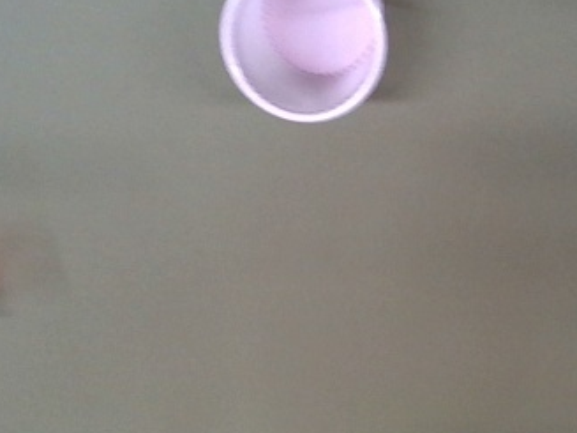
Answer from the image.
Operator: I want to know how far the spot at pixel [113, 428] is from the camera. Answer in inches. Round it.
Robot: 26 inches
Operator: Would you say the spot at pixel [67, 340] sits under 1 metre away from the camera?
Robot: Yep
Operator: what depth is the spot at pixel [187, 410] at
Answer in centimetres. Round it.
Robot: 63 centimetres
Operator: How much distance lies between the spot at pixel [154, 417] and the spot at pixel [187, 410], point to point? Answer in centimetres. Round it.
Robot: 3 centimetres
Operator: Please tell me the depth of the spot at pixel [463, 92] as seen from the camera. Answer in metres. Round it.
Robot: 0.48 metres
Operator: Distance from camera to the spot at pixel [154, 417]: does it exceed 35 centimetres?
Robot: Yep
